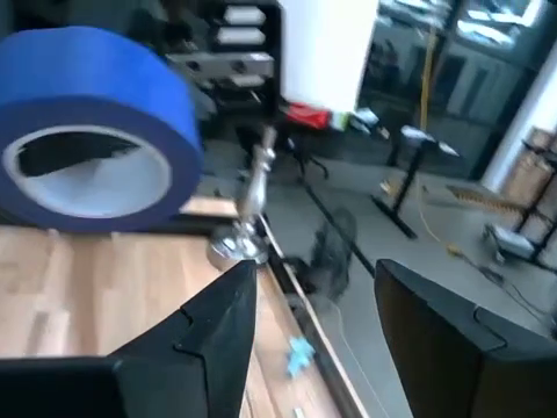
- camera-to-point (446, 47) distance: 407.8 centimetres
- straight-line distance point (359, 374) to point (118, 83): 61.5 centimetres
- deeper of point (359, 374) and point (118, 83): point (359, 374)
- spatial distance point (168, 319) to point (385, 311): 5.4 centimetres
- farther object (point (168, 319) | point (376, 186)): point (376, 186)
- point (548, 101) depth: 431.5 centimetres
